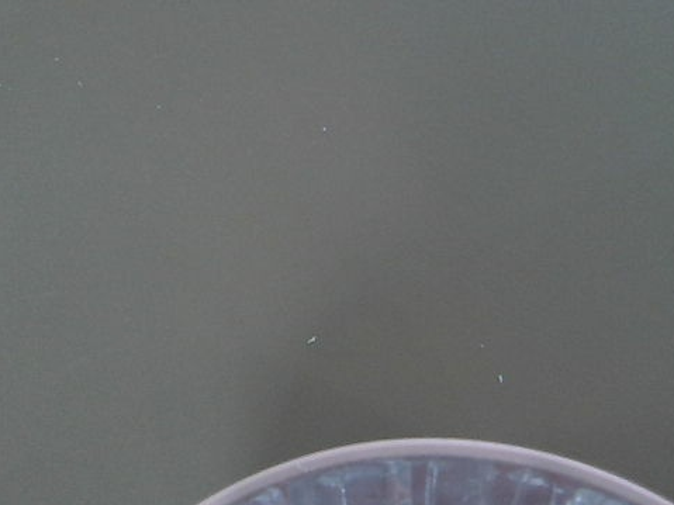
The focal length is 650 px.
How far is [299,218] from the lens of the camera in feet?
0.806

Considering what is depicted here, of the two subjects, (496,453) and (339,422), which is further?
(339,422)

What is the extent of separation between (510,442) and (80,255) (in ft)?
0.566

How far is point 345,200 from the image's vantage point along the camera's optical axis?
245 millimetres

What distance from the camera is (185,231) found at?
0.817 ft

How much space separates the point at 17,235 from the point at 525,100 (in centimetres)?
20.0

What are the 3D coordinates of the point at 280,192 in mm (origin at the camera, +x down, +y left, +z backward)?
(-23, 21, -247)

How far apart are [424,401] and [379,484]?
62mm

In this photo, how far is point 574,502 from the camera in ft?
0.569

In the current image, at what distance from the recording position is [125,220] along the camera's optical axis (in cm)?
25.2

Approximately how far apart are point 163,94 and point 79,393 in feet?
0.384

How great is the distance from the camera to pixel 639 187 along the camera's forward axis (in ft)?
0.775

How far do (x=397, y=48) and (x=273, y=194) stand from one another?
0.074 meters

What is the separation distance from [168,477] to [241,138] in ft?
0.418

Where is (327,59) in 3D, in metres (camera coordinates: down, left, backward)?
(-0.075, 0.004, -0.252)

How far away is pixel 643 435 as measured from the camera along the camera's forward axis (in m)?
0.226

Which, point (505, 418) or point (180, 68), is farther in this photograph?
point (180, 68)

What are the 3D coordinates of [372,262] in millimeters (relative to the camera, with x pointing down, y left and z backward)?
(4, -13, -242)

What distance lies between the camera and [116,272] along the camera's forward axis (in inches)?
9.82

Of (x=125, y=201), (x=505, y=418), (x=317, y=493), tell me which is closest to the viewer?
(x=317, y=493)

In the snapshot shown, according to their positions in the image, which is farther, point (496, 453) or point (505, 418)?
point (505, 418)

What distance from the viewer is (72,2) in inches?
10.39

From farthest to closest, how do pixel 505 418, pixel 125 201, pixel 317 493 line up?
pixel 125 201 > pixel 505 418 > pixel 317 493
